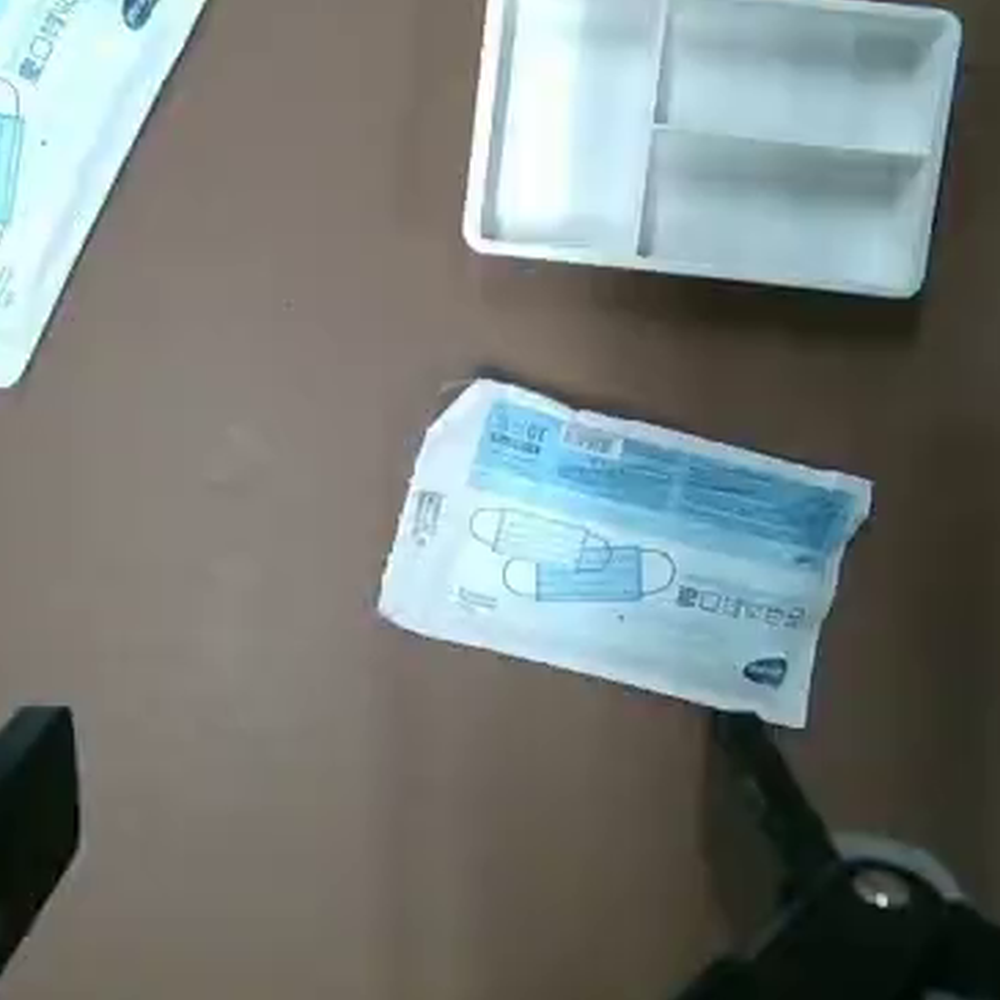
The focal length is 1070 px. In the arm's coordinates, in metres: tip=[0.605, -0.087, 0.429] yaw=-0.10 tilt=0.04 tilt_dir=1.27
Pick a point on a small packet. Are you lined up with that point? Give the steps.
Small packet: at (622, 550)
Spot straight below the gripper: (444, 407)
Gap right in the picture ≈ 0.095 m
Gap up in the picture ≈ -0.077 m
Picture right, in the arm's axes = (cos(yaw), sin(yaw)) = (cos(-0.10), sin(-0.10)) = (0.995, -0.100)
Picture up, in the arm's axes = (-sin(yaw), cos(yaw)) = (0.100, 0.995)
Move = gap right × picture right + gap up × picture up = 0.095 × (0.995, -0.100) + (-0.077) × (0.100, 0.995) = (0.087, -0.086) m
New position = tip + move = (0.605, -0.087) + (0.087, -0.086) = (0.692, -0.173) m
Length of the move = √(0.087² + (-0.086)²) = 0.122 m
Lined up (within 0.02 m)? 0.122 ≥ 0.02, so no
